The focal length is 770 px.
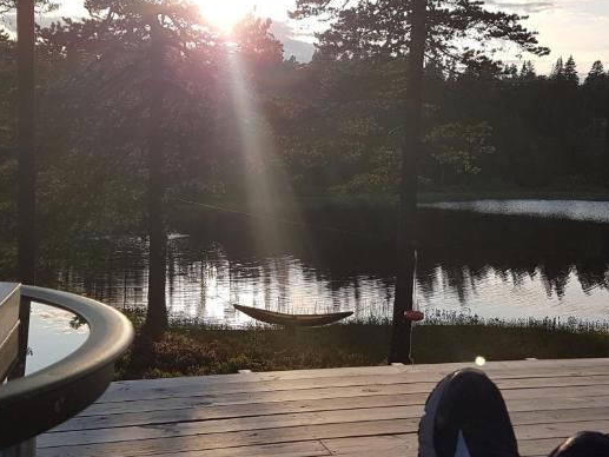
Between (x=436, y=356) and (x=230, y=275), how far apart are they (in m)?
11.1

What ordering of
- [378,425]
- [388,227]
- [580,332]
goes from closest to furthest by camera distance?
[378,425] → [580,332] → [388,227]

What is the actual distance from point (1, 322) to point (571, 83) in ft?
197

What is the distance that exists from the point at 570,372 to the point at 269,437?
5.20 ft

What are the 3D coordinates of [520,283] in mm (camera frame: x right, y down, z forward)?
(6299, 1581, 22305)

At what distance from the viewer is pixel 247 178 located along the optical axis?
45.8 feet

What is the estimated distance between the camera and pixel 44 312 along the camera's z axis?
1.40 m

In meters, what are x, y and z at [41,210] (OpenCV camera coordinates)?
(-4.28, -0.31, 12.69)

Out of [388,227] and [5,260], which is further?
[388,227]

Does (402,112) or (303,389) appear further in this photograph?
(402,112)

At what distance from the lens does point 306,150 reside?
40.1 feet

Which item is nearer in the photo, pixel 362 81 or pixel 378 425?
pixel 378 425

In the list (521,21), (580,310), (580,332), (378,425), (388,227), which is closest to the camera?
(378,425)

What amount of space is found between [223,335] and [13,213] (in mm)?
4115

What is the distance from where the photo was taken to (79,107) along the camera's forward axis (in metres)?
12.4

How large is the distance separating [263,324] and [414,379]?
480 inches

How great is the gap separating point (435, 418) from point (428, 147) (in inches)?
367

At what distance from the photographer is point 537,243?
29.4 meters

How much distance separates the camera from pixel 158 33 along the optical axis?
12.1m

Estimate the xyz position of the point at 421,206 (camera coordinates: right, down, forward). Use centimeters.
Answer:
(579, -110, 3771)

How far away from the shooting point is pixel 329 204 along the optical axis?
125ft

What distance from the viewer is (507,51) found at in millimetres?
10139

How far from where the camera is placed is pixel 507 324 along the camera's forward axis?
14.0 metres
